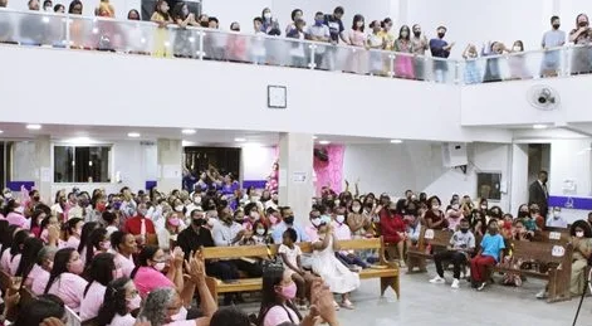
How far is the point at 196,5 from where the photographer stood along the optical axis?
19.4 metres

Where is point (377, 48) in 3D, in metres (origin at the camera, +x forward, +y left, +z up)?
(15.35, -1.83, 2.58)

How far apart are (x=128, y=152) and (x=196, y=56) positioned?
7.71 m

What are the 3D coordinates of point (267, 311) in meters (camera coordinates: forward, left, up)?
(5.19, 0.23, -1.15)

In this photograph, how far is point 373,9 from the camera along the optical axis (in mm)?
22510

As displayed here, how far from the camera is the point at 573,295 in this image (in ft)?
35.0

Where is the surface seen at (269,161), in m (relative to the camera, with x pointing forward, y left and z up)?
(24.09, 0.96, 0.04)

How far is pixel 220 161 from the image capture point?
943 inches

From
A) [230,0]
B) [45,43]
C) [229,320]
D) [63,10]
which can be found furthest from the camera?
[230,0]

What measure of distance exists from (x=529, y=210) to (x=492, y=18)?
7.61m

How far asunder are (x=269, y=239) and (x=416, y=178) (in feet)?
33.7

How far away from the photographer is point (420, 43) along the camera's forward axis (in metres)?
16.1

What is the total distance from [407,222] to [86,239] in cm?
793

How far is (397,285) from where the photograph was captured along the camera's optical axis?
10.3 m

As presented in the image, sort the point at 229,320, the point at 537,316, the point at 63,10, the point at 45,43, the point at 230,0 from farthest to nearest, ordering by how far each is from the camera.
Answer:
the point at 230,0 → the point at 63,10 → the point at 45,43 → the point at 537,316 → the point at 229,320

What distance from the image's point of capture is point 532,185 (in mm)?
16909

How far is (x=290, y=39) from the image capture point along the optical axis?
45.8 ft

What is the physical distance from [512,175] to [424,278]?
20.8ft

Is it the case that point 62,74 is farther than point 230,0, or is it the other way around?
point 230,0

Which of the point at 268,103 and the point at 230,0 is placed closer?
the point at 268,103

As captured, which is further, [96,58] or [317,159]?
[317,159]

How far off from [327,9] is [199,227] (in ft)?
49.9

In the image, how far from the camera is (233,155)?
2403 centimetres
